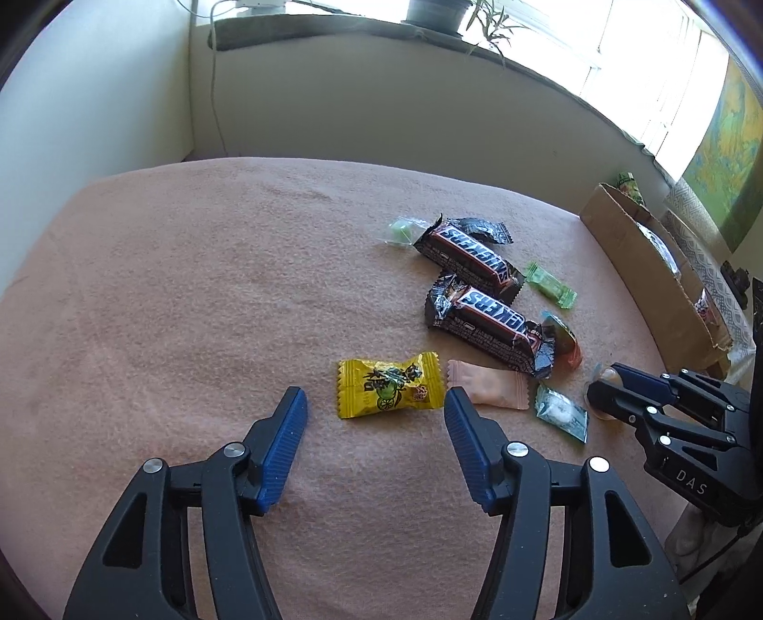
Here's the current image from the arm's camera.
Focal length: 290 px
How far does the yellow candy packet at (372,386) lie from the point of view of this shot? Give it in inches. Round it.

5 in

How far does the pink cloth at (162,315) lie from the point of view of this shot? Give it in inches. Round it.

5 in

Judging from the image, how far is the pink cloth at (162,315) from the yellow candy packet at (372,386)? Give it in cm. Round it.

12 cm

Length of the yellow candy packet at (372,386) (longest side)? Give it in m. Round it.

0.05 m

